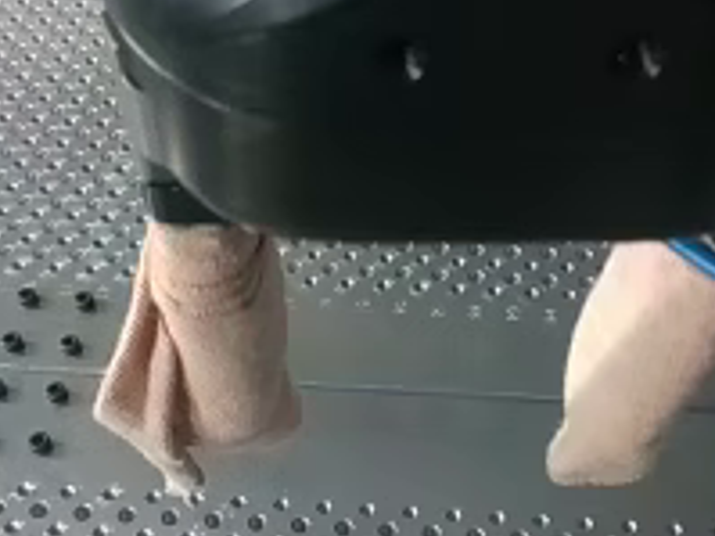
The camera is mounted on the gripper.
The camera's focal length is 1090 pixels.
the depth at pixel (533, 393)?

21.5 in

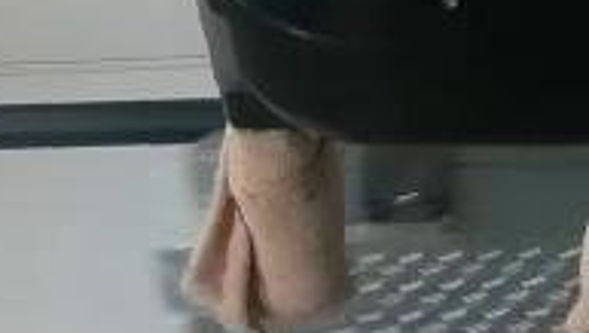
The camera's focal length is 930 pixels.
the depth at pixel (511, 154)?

20.7 in

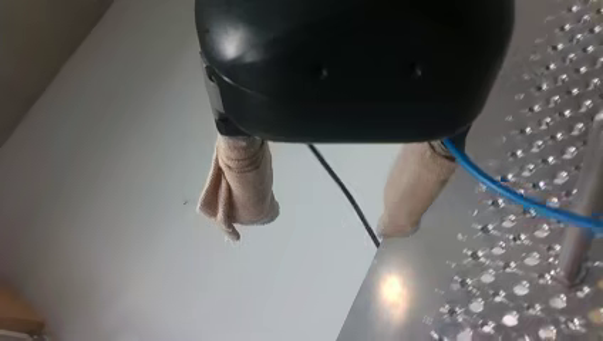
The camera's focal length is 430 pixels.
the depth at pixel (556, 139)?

11.8 in

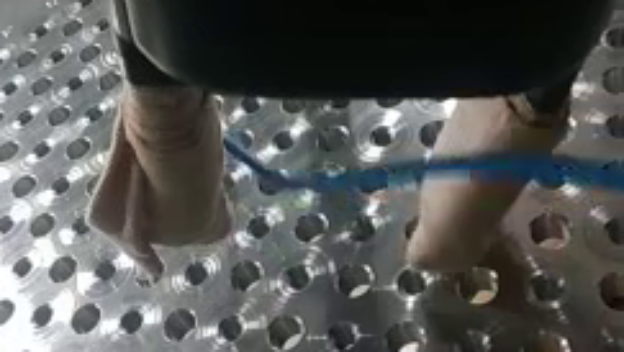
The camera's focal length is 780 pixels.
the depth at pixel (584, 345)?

6.1 in

